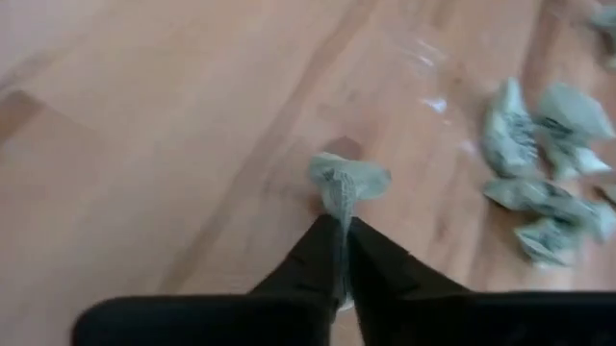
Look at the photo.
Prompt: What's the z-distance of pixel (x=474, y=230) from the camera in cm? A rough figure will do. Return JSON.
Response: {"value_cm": 13}

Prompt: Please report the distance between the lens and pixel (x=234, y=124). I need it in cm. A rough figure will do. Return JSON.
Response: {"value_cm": 12}

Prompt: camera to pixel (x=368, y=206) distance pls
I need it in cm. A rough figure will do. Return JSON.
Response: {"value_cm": 12}

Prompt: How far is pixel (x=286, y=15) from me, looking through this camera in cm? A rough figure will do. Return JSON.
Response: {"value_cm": 15}

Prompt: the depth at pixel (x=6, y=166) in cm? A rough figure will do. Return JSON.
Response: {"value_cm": 10}

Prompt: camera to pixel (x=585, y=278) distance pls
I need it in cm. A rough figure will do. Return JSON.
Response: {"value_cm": 13}

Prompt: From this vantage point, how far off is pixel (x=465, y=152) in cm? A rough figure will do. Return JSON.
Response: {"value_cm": 14}

